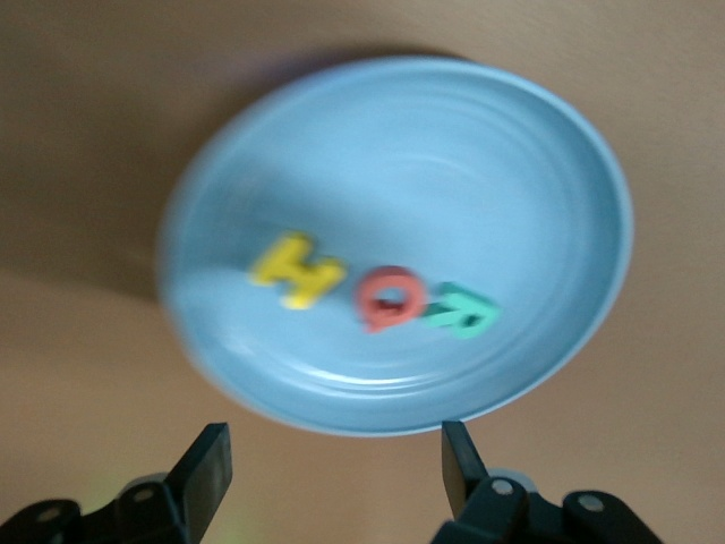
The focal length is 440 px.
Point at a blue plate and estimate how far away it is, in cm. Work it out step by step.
Location: (444, 169)
Edges: (173, 319), (619, 170)
Size in pixels = √((619 - 173)² + (319 - 170)²) = 470 px
Real size ≈ 18.7 cm
Depth = focal length · real size / size in pixels = 440 · 18.7 / 470 = 17.5 cm
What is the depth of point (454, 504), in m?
0.131
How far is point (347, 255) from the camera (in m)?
0.200
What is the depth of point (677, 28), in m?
0.158
